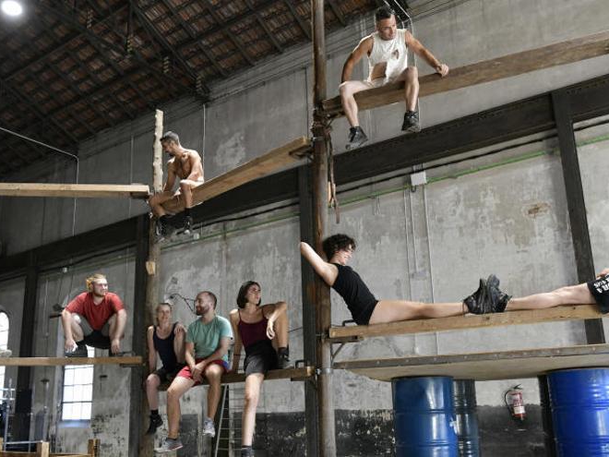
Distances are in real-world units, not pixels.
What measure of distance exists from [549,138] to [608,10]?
1866 mm

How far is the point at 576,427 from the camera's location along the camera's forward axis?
5.23 meters

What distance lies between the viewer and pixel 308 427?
10.2 m

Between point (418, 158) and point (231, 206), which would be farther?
point (231, 206)

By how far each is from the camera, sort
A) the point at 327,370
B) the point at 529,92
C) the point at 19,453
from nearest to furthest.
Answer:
the point at 327,370
the point at 19,453
the point at 529,92

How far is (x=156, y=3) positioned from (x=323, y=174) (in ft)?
26.2

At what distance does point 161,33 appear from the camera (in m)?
12.5

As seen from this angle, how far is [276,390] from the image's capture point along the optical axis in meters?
10.9

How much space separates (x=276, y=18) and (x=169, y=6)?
6.69 feet

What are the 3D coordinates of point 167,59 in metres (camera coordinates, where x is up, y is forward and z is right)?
(3.42, 12.88, -2.78)

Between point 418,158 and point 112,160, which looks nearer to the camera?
point 418,158

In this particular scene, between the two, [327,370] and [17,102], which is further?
[17,102]

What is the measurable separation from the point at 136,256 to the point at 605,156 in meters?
9.43

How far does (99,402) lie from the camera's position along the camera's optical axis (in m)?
13.7

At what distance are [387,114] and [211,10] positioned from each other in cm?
390

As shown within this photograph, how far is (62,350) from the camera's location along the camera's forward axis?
15.2 metres

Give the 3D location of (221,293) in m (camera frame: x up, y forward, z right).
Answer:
(-1.24, 12.22, -1.59)

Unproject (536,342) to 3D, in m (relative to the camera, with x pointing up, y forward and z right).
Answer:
(-1.50, 8.49, 3.07)

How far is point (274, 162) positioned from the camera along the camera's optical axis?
591 centimetres

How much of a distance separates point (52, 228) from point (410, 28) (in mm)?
10604

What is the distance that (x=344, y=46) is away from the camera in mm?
11319

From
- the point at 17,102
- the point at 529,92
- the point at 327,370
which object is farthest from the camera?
the point at 17,102

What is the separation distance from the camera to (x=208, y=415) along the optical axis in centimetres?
606
